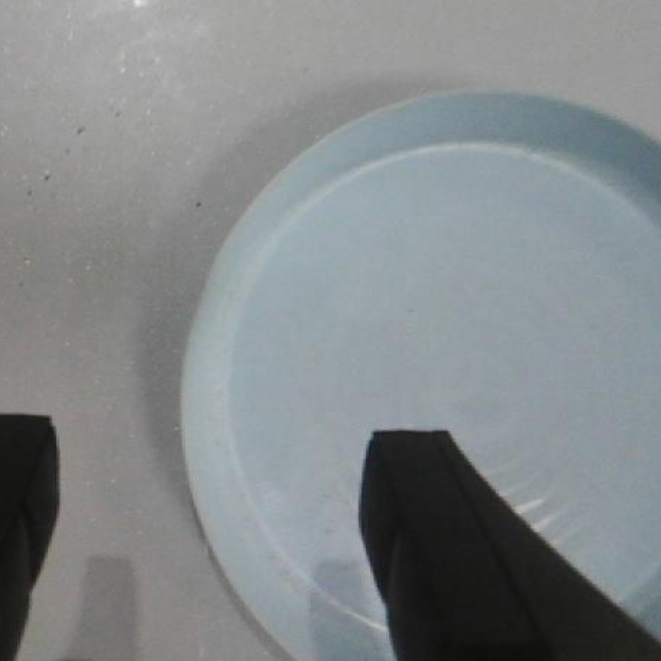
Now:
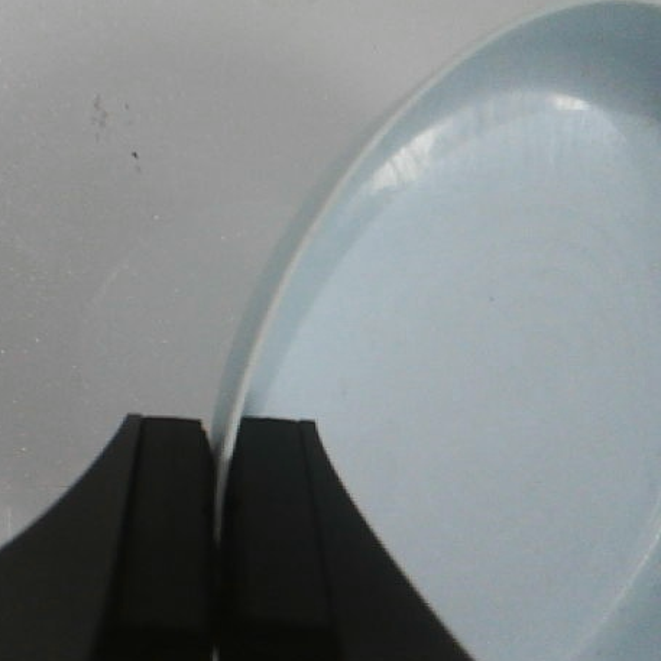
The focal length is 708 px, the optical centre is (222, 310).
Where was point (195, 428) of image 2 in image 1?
on the gripper
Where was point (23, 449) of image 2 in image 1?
out of view
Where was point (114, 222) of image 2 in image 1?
out of view
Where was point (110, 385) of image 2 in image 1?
out of view
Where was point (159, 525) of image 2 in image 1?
on the gripper
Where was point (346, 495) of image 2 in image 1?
on the gripper
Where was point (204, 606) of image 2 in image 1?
on the gripper
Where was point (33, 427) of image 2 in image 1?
out of view
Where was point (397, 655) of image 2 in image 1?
on the gripper
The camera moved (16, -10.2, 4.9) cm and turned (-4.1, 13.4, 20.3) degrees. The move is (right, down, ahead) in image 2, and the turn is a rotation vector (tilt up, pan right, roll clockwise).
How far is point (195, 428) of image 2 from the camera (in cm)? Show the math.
Match in image 1: it moves with the camera, so can't triangulate
Depth ≈ 11.1 cm
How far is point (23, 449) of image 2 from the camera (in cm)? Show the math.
Match in image 1: out of view, so can't triangulate
Depth ≈ 22.1 cm
